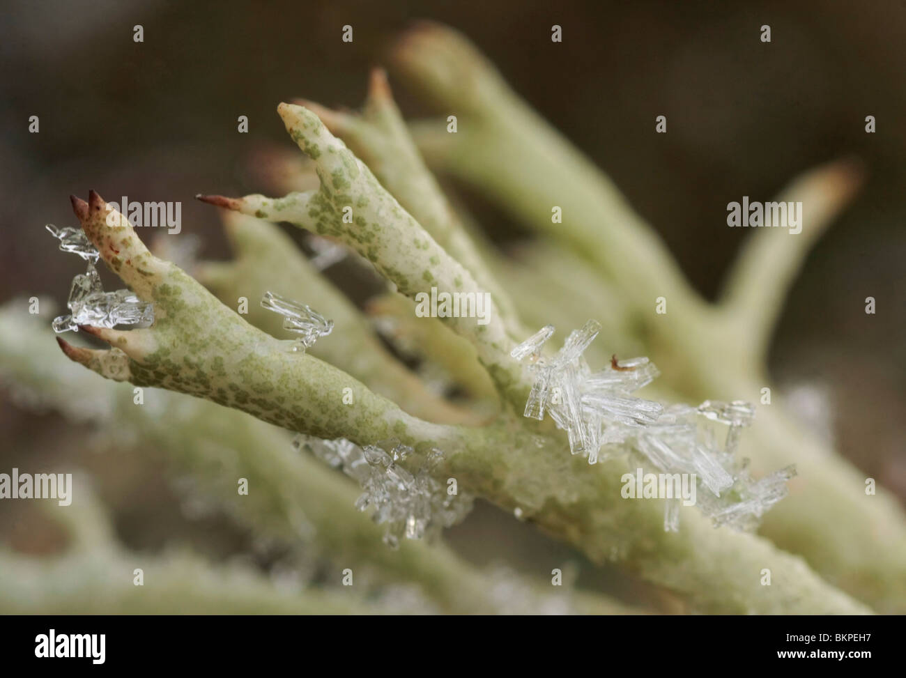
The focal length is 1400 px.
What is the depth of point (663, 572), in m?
0.024
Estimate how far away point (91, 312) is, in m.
0.021
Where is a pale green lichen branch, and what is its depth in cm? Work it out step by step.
Pixel: (470, 453)
Edge pixels: (83, 225), (861, 611)
Apparent span = sqrt((861 - 83)^2 + (611 - 225)^2) = 868 px
True span ≈ 1.4 cm
Depth = focal length * true span / apparent span = 1400 * 1.4 / 868 = 2.3 cm
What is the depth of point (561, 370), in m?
0.022
